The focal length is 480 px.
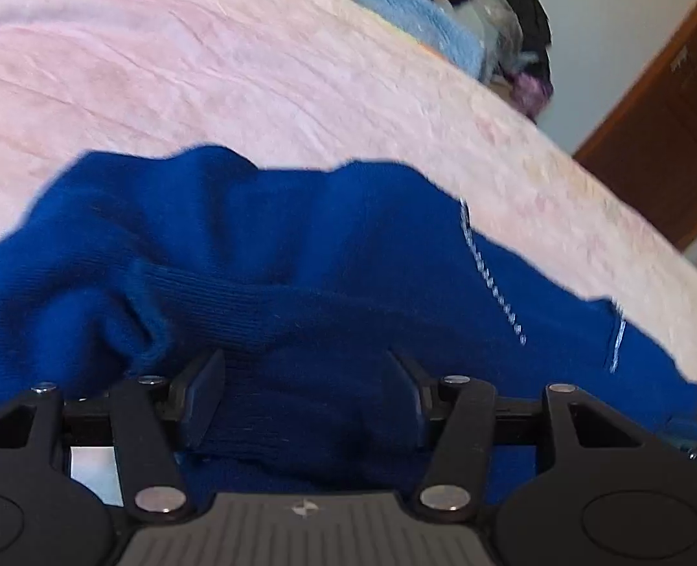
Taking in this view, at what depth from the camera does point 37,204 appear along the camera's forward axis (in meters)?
0.159

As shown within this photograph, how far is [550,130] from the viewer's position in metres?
2.223

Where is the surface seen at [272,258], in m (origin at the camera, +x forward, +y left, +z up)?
(0.212, 0.033, 0.011)

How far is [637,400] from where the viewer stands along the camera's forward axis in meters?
0.314

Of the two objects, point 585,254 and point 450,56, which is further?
point 450,56

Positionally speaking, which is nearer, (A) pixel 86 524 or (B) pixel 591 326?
(A) pixel 86 524

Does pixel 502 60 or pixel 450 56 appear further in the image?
pixel 502 60

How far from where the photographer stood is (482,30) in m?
1.576

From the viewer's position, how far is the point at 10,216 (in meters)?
0.156

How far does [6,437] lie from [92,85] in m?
0.214

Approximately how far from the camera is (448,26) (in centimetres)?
75.1

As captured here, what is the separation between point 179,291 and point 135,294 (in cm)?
1.4

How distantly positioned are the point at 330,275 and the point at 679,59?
244.7 cm

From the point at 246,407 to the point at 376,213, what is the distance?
0.138 m

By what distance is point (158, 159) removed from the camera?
213 millimetres

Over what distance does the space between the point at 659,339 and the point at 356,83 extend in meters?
0.389

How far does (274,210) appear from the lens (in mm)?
233

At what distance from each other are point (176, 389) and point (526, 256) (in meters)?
0.316

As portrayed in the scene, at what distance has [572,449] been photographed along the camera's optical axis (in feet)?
0.246

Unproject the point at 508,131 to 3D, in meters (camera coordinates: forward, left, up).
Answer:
(0.523, -0.188, 0.171)

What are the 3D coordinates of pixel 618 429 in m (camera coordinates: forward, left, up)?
(0.082, -0.053, -0.030)

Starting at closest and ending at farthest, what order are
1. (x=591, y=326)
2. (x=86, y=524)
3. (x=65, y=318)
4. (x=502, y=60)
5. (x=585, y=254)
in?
1. (x=86, y=524)
2. (x=65, y=318)
3. (x=591, y=326)
4. (x=585, y=254)
5. (x=502, y=60)

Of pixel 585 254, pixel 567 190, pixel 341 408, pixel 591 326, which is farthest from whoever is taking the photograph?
pixel 567 190
